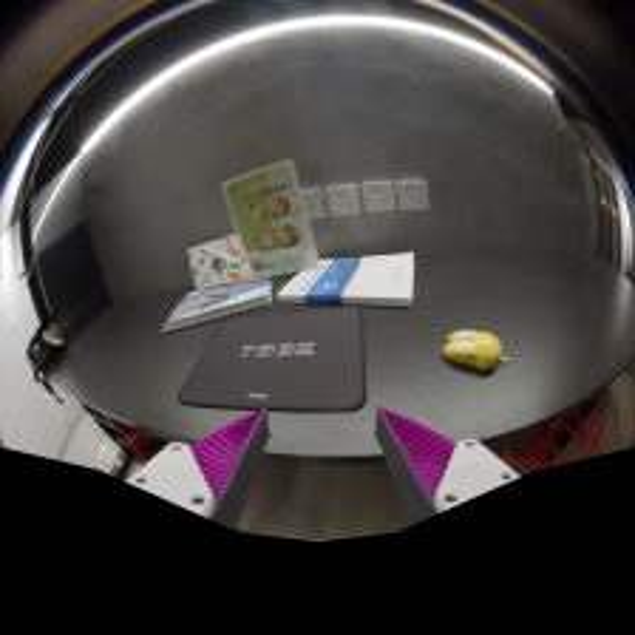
[request] From the camera, how far is point (171, 367)?
[reply] About 42.1 cm.
[request] So how far away from us is point (253, 466) in this picture?
[reply] About 11.0 cm.
[request] Which one is less deep in the scene, point (174, 474) or point (423, 437)?
[reply] Point (174, 474).
[request] Find the depth of point (452, 174).
[reply] About 55.4 cm.
[request] From the camera, how far is point (248, 182)?
[reply] About 57.9 cm.
[request] Estimate the distance from the camera to point (432, 231).
[reply] About 65.7 cm.
[request] What's the 3D distance point (171, 367) to point (253, 466)?
[reply] About 40.3 cm.
[request] Not the pixel distance, the real one: how far is point (174, 474) from point (248, 182)?
[reply] About 67.5 cm.
